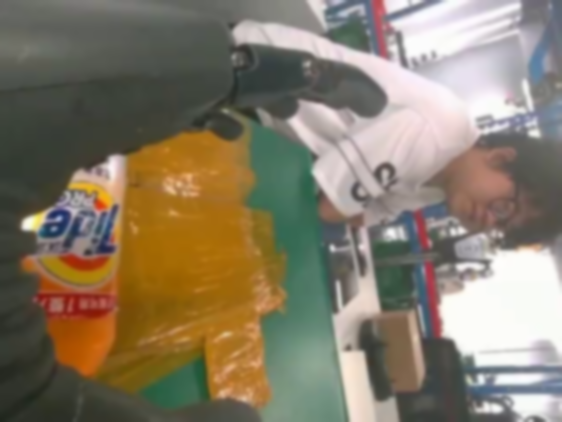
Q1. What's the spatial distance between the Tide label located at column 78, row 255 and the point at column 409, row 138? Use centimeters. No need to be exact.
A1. 65

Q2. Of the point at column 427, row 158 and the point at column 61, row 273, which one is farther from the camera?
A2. point at column 427, row 158

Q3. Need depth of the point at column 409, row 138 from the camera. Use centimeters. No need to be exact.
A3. 73

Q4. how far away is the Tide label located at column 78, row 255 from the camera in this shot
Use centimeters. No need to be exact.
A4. 23

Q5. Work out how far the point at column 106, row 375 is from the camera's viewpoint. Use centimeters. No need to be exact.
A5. 29

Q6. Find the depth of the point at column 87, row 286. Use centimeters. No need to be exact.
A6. 23

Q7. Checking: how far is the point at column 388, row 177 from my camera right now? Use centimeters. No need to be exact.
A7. 76

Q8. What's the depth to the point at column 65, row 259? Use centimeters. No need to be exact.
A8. 22

